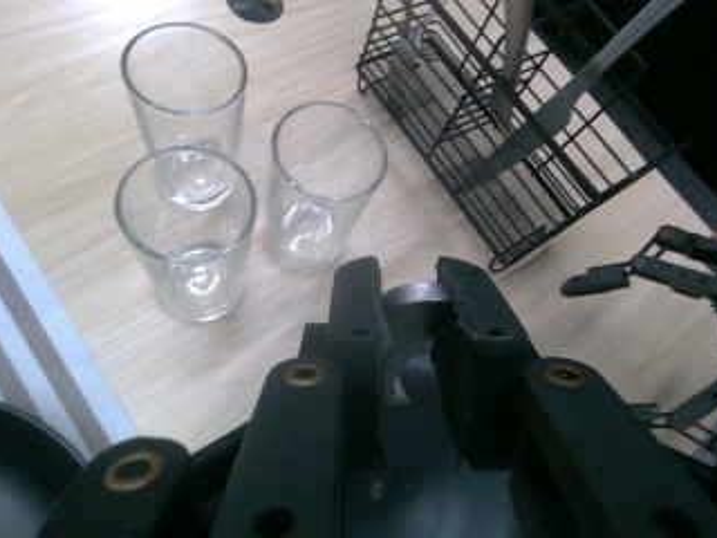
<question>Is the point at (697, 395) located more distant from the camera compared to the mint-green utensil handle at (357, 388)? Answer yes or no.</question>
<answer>no mint-green utensil handle in this image</answer>
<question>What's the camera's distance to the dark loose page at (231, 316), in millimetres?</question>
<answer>not in frame</answer>
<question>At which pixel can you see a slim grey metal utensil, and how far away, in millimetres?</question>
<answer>(413, 303), 101 mm</answer>
